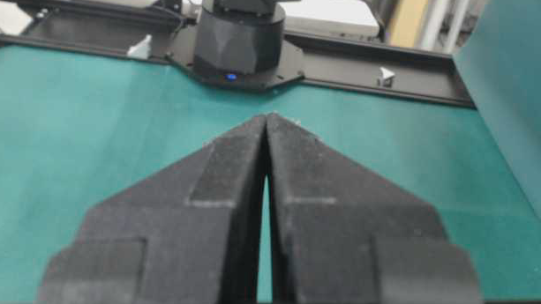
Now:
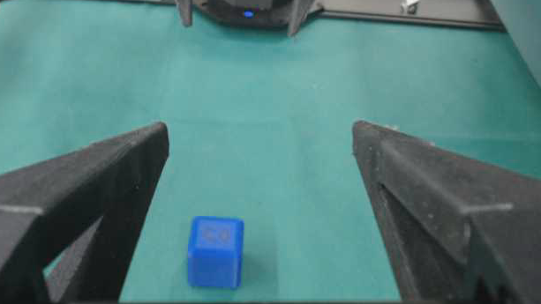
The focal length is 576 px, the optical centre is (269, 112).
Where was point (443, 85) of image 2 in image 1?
[416, 157]
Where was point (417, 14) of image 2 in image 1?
[393, 87]
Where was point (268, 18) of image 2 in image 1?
[250, 81]
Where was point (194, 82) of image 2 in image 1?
[174, 139]
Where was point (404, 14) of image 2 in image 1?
[380, 87]
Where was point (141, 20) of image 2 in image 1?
[126, 76]
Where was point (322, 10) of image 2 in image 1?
[302, 77]
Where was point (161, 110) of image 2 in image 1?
[140, 165]
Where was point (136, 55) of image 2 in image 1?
[119, 109]
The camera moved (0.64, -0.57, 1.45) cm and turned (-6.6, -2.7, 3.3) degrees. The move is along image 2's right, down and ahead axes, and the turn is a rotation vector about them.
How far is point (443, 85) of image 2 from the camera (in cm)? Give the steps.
Match in image 1: (416, 157)
Lens distortion: small
With the camera's turn undone = (416, 157) rotated by (6.6, 2.7, -3.3) degrees = (446, 81)
Shift in y = 81 - 85 = -4 px, too small to triangulate
Depth by eye: about 66.8 cm
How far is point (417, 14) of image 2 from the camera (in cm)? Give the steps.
Match in image 1: (393, 87)
Lens distortion: small
With the camera's turn undone = (393, 87) rotated by (6.6, 2.7, -3.3) degrees = (420, 11)
Shift in x = 420 - 417 = 3 px, too small to triangulate
Depth by eye: about 78.5 cm
